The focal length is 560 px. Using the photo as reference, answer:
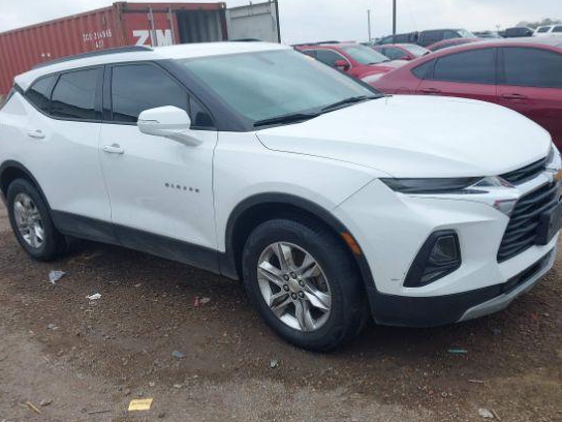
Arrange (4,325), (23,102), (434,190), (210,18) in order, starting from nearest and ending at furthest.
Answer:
(434,190), (4,325), (23,102), (210,18)

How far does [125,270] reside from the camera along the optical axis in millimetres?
4851

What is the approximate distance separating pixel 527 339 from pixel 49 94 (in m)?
4.02

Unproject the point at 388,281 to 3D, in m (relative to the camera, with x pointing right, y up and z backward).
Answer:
(0.53, -0.35, -2.77)

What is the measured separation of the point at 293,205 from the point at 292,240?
200 mm

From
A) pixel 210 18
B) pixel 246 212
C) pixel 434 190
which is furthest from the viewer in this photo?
pixel 210 18

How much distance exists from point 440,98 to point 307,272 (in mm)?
1790

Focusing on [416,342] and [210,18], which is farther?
[210,18]

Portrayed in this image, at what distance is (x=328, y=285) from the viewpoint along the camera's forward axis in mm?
2999

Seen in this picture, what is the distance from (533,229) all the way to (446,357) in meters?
0.85

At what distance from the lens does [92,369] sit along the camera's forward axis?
3.39 metres

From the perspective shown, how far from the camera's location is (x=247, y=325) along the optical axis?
12.2ft

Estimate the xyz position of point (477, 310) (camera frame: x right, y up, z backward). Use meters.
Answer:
(0.96, -0.48, -2.77)

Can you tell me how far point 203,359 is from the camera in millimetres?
3387

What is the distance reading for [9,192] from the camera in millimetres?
5109

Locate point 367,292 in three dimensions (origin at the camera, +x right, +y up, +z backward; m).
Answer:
(0.44, -0.41, -2.88)

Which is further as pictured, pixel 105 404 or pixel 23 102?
pixel 23 102

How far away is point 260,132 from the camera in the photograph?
3207mm

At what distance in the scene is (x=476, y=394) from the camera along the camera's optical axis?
2.84 meters

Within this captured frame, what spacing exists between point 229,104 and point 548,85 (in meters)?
4.39

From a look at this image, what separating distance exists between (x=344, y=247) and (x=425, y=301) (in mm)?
483

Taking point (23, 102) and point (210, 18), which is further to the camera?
point (210, 18)

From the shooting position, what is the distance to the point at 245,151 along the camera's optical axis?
3.19 meters
